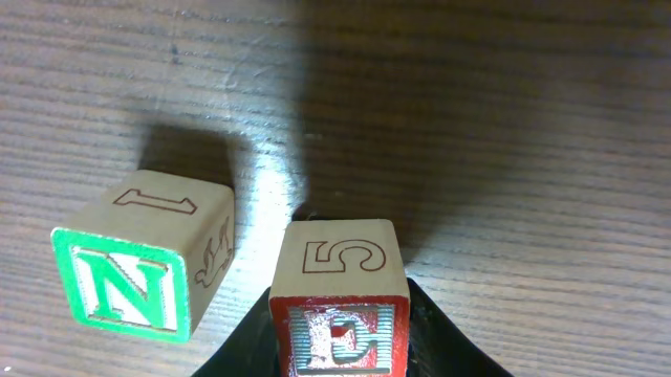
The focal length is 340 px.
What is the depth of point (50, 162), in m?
0.10
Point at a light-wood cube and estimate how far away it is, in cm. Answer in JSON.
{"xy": [143, 246], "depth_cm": 7.2}
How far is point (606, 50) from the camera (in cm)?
7.3
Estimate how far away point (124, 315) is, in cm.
8.2
